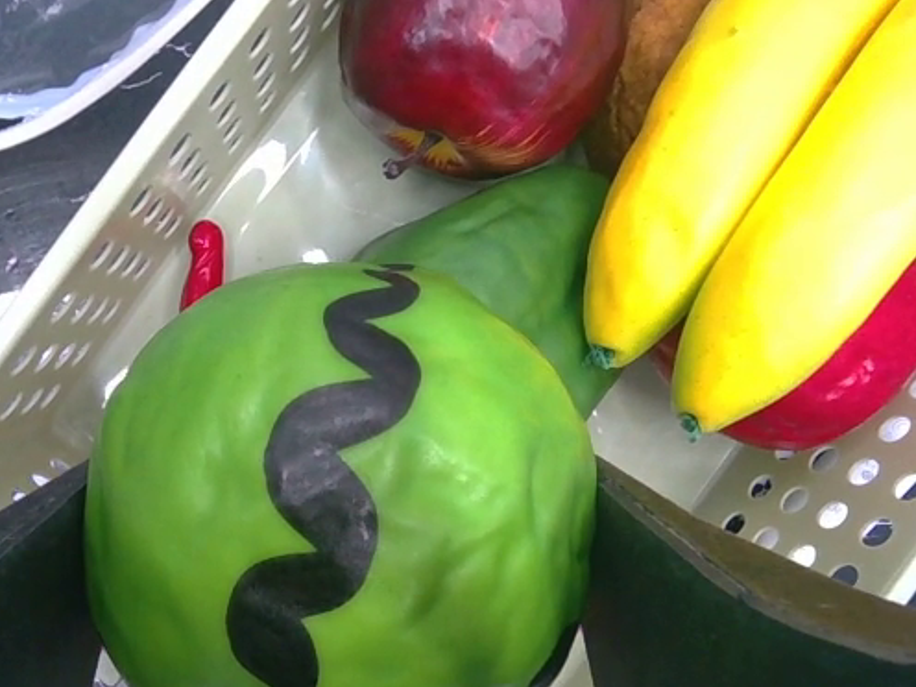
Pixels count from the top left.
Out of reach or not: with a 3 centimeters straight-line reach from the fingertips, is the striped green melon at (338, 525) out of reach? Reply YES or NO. YES.
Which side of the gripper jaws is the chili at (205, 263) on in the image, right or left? left
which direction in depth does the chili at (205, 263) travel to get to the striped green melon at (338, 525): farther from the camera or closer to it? closer
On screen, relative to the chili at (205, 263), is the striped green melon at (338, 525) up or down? down
